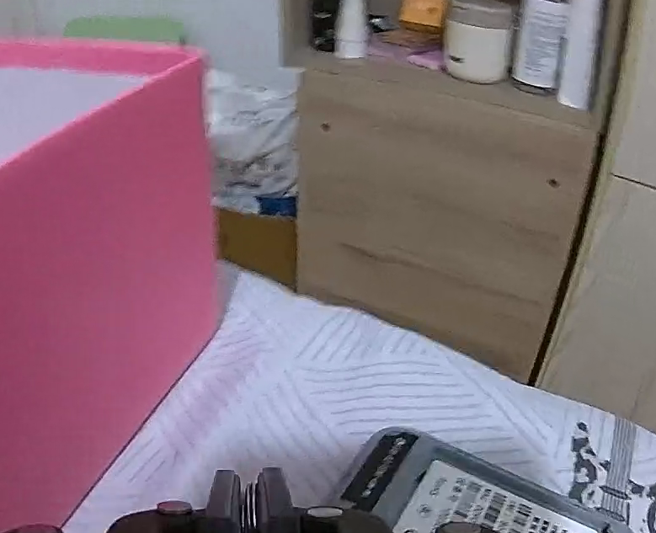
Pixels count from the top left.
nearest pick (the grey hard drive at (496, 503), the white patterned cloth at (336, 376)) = The grey hard drive
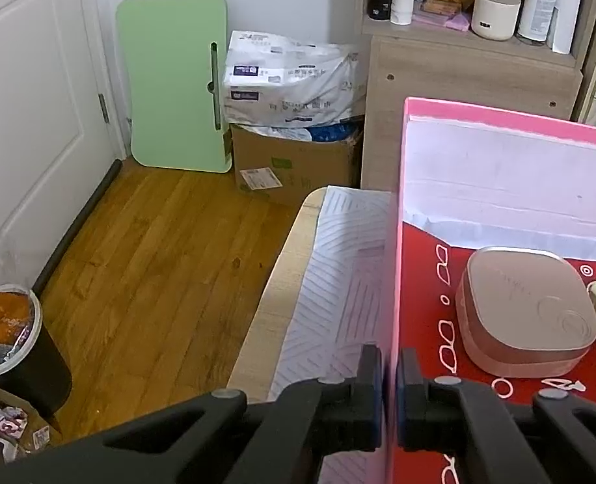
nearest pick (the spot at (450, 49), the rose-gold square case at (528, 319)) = The rose-gold square case at (528, 319)
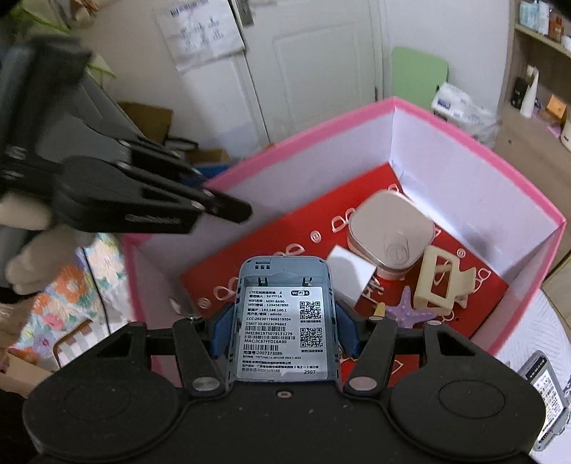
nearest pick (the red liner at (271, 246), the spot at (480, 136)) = The red liner at (271, 246)
